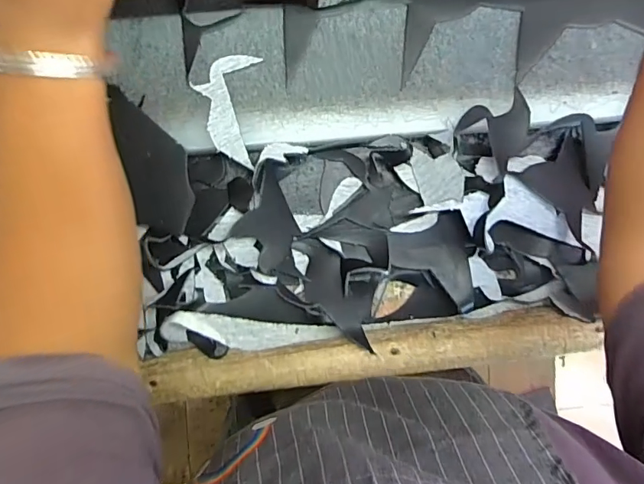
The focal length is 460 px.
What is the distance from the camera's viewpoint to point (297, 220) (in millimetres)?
473

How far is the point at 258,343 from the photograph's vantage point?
44.8cm

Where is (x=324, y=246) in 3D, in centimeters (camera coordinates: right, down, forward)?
(0.3, 0.4, 46.5)

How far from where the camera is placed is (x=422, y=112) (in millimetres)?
442

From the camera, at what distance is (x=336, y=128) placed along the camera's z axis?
1.441 ft

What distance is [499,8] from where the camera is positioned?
44.3 centimetres

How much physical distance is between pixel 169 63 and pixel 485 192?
0.33m

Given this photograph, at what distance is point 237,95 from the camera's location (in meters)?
0.43

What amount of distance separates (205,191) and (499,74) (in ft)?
1.02

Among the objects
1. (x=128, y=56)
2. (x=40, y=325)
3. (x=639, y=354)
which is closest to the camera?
(x=40, y=325)

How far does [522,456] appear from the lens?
0.24 metres

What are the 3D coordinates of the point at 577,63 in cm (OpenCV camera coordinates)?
(25.1, -17.4, 44.7)

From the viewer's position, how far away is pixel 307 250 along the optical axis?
467mm

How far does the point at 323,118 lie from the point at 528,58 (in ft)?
0.69

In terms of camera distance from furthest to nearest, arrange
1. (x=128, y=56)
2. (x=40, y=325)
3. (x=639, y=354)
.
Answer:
1. (x=128, y=56)
2. (x=639, y=354)
3. (x=40, y=325)

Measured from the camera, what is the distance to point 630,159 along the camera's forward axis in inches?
11.86

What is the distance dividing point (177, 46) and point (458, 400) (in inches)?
15.32

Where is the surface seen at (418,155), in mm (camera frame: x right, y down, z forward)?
(100, -89, 471)

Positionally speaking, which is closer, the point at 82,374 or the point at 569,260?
the point at 82,374

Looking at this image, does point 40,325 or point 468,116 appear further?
point 468,116

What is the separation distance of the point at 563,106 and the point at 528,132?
0.04 metres

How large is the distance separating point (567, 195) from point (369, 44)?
9.77 inches
